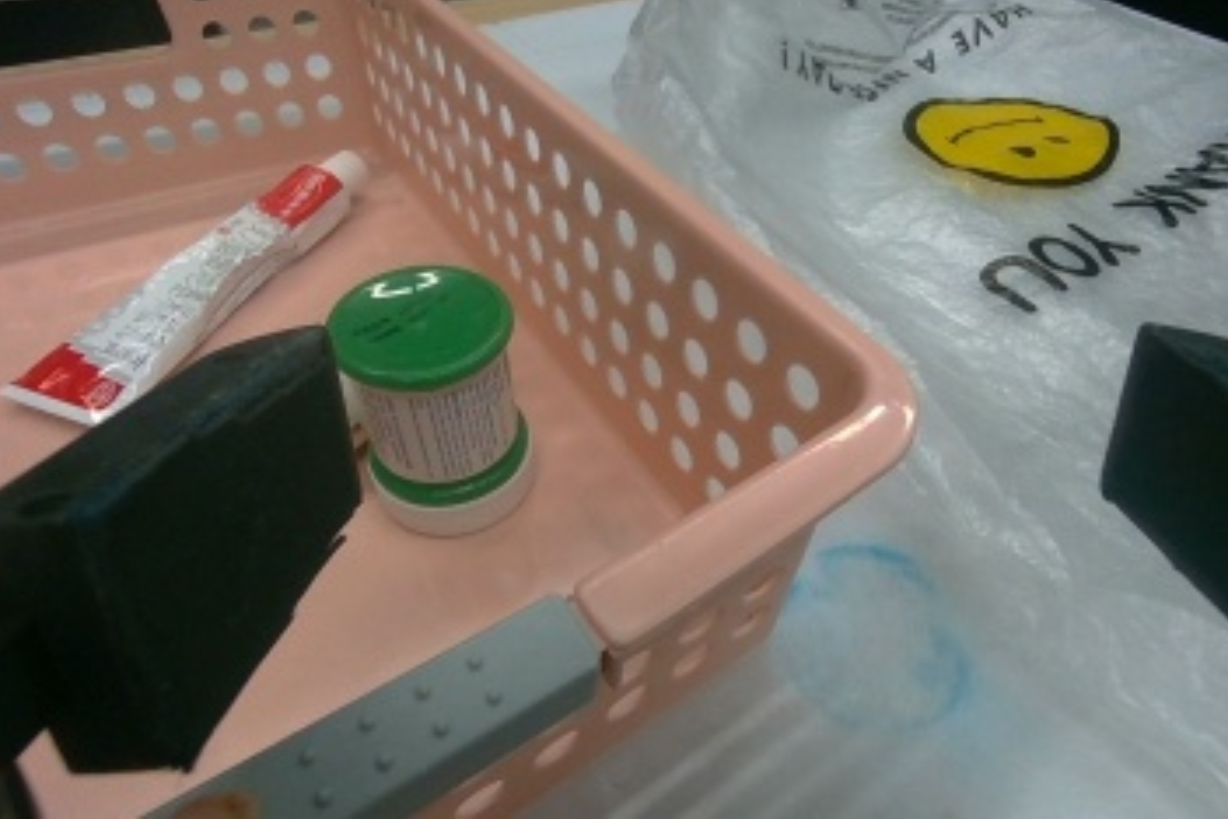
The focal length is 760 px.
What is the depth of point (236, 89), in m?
0.282
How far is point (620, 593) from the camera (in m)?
0.094
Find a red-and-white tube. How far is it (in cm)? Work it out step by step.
Pixel: (197, 285)
Opposite edges: (46, 411), (365, 166)
Span in the image = √((365 - 46)² + (411 - 166)²) = 402 px
True span ≈ 13.2 cm
Distance = focal length × true span / span in the image = 760 × 13.2 / 402 = 25.0 cm
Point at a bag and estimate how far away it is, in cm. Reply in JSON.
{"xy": [1072, 243], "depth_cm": 30.4}
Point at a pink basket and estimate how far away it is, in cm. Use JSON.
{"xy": [746, 488], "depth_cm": 10.6}
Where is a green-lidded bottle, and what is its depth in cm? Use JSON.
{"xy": [428, 400], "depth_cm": 16.0}
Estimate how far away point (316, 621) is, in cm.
17.4
